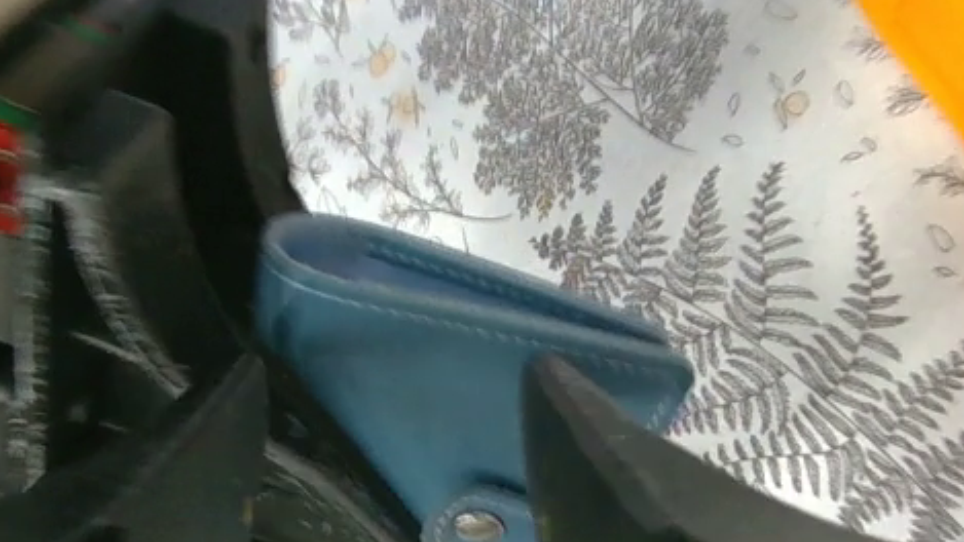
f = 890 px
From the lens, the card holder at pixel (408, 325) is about 15 centimeters away.
